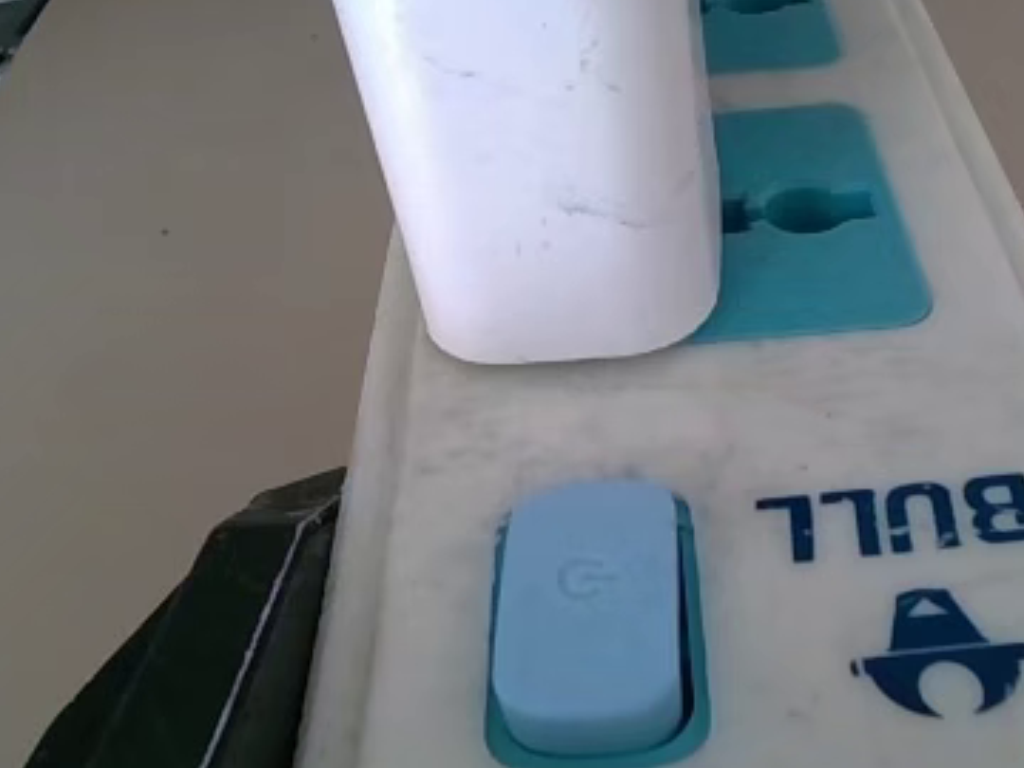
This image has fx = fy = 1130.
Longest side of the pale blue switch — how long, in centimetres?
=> 1.7 centimeters.
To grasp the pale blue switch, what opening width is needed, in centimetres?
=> 1.1 centimeters.
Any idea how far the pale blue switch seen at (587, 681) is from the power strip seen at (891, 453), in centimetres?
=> 2.8 centimeters.
